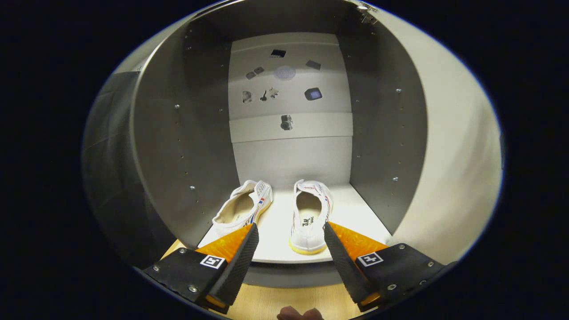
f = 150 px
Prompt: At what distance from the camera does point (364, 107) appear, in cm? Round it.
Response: About 27 centimeters from the camera.

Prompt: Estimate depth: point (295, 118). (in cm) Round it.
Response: Looks like 35 centimeters.

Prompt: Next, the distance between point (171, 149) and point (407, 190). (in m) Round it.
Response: Just about 0.35 meters.

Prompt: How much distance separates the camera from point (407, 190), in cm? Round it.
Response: I'd say 16 centimeters.

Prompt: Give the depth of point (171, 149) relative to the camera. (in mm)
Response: About 164 millimeters.

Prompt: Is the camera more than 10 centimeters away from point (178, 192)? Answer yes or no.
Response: Yes

